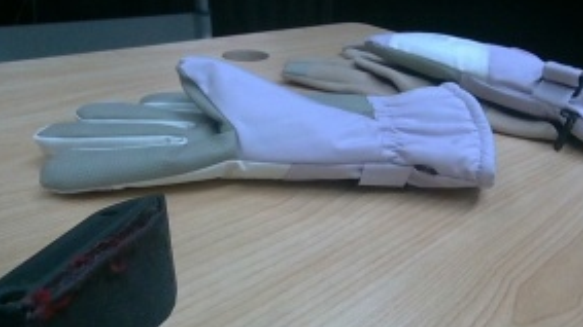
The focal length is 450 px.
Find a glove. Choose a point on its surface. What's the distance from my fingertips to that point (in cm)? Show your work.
Where the fingertips would meet: at (388, 227), depth: about 11.4 cm
Glove: at (248, 130), depth: about 23.8 cm
Forward = object depth - fingertip depth = 23.8 - 11.4 = 12.4 cm
Right of the fingertips: about -6.4 cm
Down from the fingertips: about -4.3 cm
Distance = sqrt(forward^2 + right^2 + down^2) = sqrt(12.4^2 + (-6.4)^2 + (-4.3)^2) = 14.6 cm
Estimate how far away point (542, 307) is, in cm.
18.7
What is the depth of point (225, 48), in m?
0.501
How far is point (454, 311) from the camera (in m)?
0.182
